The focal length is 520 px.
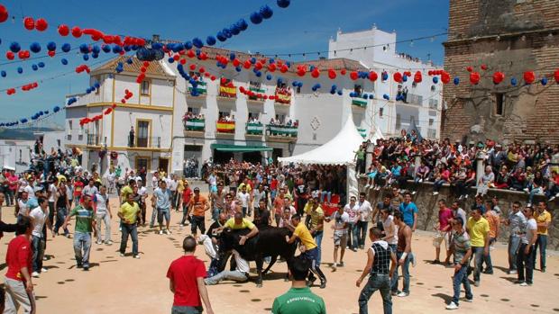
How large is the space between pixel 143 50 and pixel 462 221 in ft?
31.3

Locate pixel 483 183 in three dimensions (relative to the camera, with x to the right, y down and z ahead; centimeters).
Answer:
(625, 80, 1603)

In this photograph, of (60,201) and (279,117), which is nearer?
(60,201)

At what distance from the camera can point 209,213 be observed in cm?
2044

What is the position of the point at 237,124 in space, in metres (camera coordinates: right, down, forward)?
(-3.21, -2.48, 40.03)

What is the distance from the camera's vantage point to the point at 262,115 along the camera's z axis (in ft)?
136

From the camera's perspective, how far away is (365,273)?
6934 mm

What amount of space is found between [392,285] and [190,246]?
4625 mm

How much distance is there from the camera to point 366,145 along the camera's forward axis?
2081 cm

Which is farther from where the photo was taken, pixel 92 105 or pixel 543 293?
pixel 92 105

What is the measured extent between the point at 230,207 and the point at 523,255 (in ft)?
22.0

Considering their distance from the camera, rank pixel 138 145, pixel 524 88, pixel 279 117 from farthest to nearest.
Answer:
pixel 279 117 > pixel 138 145 > pixel 524 88

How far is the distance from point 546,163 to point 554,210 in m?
1.51

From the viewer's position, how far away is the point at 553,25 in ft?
64.2

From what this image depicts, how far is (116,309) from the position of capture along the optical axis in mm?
7906

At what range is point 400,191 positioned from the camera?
18047mm

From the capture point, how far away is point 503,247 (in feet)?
48.8

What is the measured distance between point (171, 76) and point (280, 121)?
32.8ft

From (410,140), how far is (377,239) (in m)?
15.5

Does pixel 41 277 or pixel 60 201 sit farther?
pixel 60 201

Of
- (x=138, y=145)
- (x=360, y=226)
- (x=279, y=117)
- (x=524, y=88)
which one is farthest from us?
(x=279, y=117)

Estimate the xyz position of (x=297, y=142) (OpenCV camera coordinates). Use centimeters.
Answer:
(152, -119, 4309)

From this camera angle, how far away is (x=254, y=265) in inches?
440
